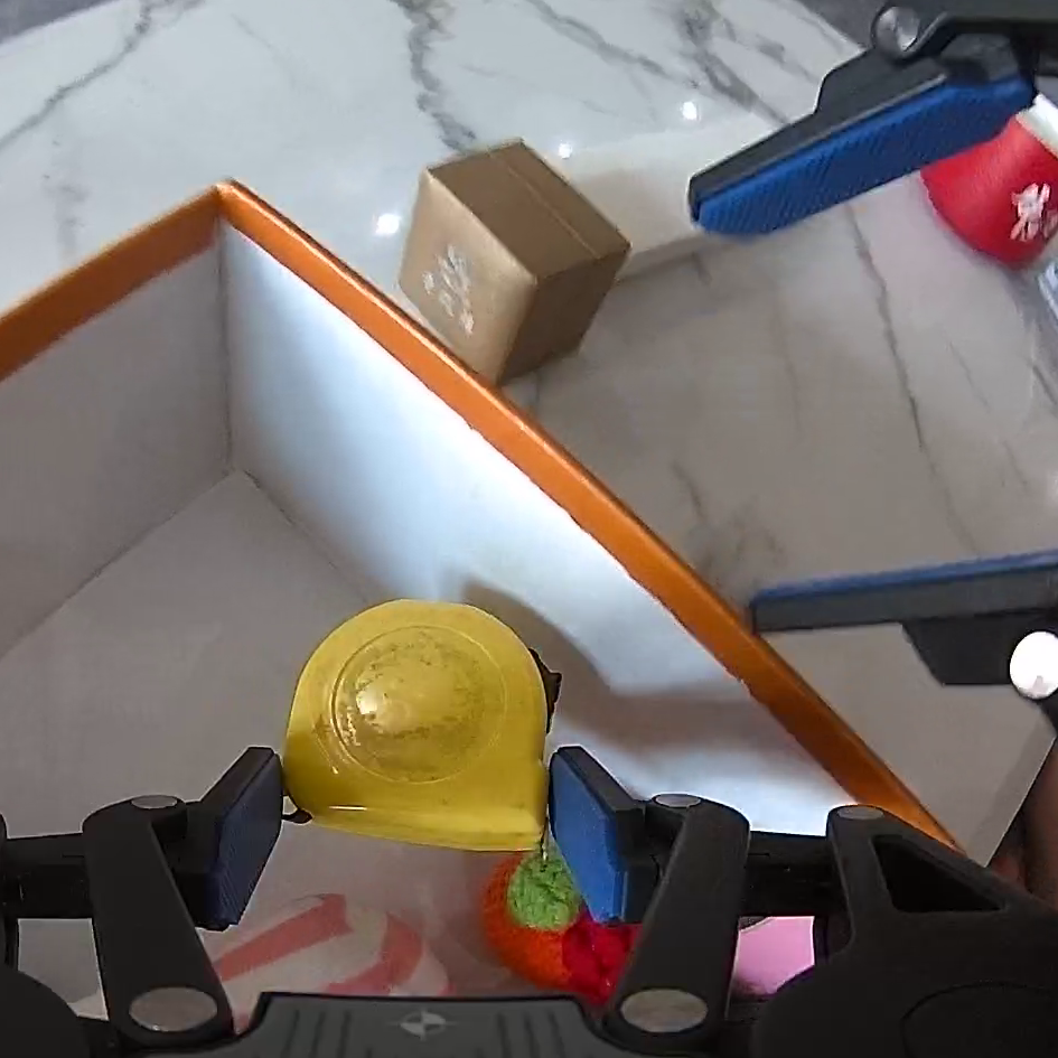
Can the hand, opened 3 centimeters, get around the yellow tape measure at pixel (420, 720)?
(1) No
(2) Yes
1
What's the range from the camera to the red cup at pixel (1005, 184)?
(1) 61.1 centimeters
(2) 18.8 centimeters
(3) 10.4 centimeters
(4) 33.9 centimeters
4
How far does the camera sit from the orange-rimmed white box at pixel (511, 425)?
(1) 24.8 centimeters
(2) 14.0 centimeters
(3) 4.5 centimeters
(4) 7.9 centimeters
2
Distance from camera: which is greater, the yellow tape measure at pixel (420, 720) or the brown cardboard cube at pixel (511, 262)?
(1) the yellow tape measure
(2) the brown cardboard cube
2
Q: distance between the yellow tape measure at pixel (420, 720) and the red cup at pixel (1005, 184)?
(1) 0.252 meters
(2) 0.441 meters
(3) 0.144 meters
2
